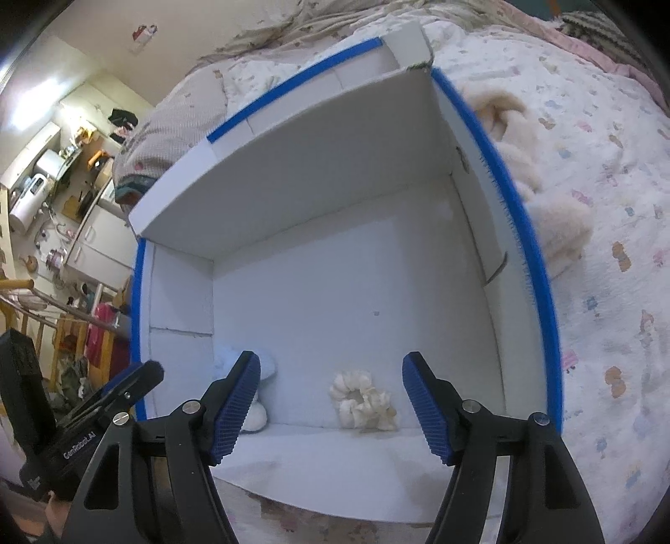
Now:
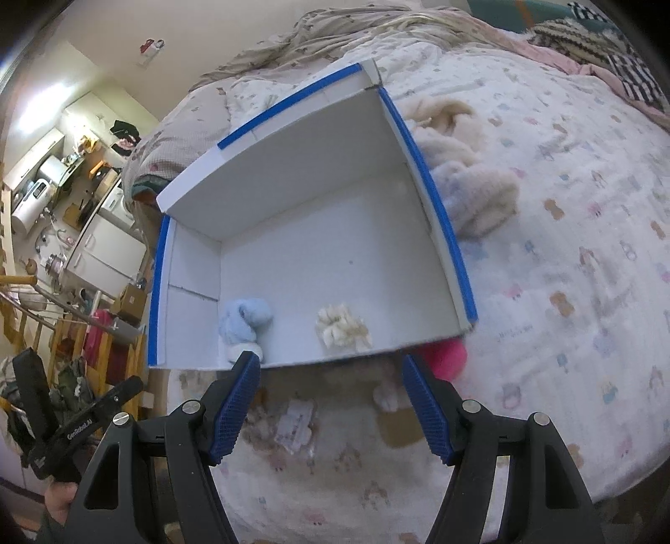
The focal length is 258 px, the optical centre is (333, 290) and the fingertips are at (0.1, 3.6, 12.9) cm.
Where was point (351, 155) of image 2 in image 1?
[381, 160]
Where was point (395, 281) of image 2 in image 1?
[433, 343]
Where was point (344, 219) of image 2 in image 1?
[369, 246]
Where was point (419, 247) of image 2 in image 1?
[466, 295]
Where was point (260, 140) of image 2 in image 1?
[258, 135]
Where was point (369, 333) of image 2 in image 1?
[396, 414]
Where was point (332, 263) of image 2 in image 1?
[351, 309]
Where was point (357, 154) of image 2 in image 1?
[389, 159]
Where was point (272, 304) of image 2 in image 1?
[275, 353]
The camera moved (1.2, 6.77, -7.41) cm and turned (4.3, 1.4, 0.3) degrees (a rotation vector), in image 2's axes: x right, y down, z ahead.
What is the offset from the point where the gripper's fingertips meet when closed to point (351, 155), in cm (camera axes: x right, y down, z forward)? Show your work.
Match in image 1: (381, 160)
Lens distortion: too large to triangulate
Estimated depth ≈ 27.9 cm
Right of the camera ≈ 2.3 cm
Down from the camera ≈ -16.1 cm
Offset = (right, down, depth) − fingertips = (2.3, -16.1, 27.9) − (0.1, 3.6, 12.9) = (2.2, -19.7, 15.0) cm
Between the fingers? no
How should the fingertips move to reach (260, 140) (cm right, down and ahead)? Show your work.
Match in image 1: (258, 135)
Lens distortion: too large to triangulate
Estimated depth ≈ 24.1 cm
Right of the camera ≈ -8.0 cm
Down from the camera ≈ -16.4 cm
Offset = (right, down, depth) − fingertips = (-8.0, -16.4, 24.1) − (0.1, 3.6, 12.9) = (-8.1, -20.0, 11.2) cm
Between the fingers? no
